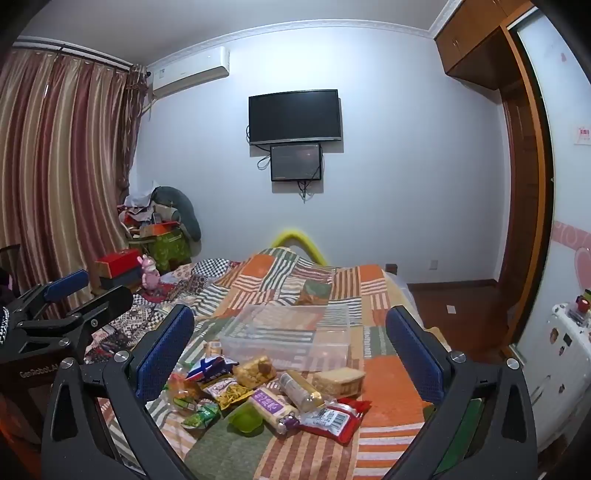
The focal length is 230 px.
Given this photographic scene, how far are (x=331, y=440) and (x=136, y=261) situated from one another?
1367mm

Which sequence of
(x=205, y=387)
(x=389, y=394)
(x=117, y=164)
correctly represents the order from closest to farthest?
(x=389, y=394) → (x=205, y=387) → (x=117, y=164)

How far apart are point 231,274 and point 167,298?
40.1cm

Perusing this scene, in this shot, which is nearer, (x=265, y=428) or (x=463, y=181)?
(x=265, y=428)

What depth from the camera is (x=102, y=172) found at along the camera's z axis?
4.661 feet

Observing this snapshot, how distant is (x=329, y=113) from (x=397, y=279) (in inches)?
52.41

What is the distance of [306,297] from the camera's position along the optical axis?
838 mm

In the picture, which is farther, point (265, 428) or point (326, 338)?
point (326, 338)

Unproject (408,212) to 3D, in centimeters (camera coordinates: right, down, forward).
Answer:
(98.4, -27.7, 169.3)

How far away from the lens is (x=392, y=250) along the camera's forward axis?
5.911 feet

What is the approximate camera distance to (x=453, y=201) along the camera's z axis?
1.584m

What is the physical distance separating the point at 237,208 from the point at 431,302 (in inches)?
73.16

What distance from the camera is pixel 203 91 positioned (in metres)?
1.688

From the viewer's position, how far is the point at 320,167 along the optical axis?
166.6 cm

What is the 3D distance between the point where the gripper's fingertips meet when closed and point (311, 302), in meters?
0.716

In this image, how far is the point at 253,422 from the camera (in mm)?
257

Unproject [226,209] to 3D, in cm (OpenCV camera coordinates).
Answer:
(-54.8, -31.4, 194.4)

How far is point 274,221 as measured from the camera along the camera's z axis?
6.244ft

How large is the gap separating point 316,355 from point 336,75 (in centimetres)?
198.3

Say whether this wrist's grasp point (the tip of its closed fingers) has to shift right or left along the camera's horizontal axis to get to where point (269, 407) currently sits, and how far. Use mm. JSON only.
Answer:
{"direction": "left", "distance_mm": 30}

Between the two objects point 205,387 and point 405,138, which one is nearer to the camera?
point 205,387

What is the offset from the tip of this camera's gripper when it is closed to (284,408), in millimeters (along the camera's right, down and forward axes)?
(-7, 203, 146)

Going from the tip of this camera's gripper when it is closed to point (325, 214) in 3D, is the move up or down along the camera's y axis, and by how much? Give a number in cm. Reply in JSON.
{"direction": "up", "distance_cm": 28.9}

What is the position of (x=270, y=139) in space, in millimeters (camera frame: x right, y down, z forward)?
(-142, -837, 1662)

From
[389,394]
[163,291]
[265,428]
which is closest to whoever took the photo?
[265,428]

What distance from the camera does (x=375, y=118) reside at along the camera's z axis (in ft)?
5.045

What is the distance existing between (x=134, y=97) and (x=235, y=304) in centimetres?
240.2
